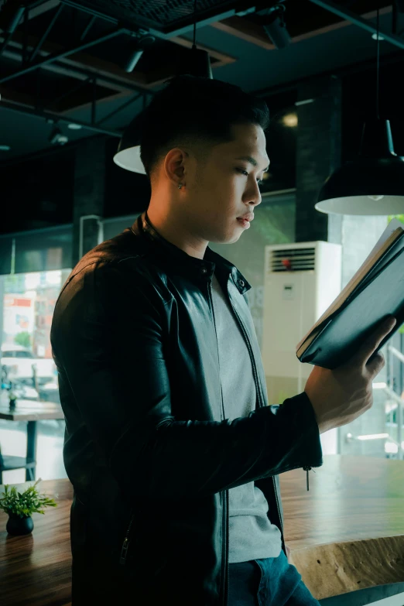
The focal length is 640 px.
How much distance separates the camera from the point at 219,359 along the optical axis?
1.20 meters

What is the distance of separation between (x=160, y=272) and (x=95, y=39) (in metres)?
3.60

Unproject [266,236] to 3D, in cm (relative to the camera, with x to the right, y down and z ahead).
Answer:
(67, -69, 667)

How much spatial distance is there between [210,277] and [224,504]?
0.42 m

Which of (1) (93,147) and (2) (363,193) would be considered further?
(1) (93,147)

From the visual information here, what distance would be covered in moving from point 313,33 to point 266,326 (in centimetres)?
248

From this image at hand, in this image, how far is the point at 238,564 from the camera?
3.73 ft

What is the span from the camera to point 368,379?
1056 millimetres

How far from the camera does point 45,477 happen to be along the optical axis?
6113mm

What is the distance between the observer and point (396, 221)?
112 centimetres

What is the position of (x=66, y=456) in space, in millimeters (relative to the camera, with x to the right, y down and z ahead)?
(-237, 269, 1131)

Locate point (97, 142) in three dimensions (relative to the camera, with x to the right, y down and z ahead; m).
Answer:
(-1.36, -2.08, 8.35)

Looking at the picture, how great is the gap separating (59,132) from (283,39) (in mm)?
3443

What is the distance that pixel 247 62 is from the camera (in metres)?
6.01

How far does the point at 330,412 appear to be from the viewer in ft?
3.38

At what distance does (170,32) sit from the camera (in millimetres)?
3590

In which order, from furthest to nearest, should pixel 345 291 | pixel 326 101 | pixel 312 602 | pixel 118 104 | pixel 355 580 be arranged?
pixel 118 104 → pixel 326 101 → pixel 355 580 → pixel 312 602 → pixel 345 291

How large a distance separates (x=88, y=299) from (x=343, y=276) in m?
5.04

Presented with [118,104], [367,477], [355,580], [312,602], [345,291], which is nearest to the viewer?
[345,291]

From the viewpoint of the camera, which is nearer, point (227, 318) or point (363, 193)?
point (227, 318)

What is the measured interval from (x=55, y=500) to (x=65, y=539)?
0.42 meters

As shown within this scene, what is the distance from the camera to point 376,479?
2.65m

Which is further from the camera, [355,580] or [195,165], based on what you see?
[355,580]
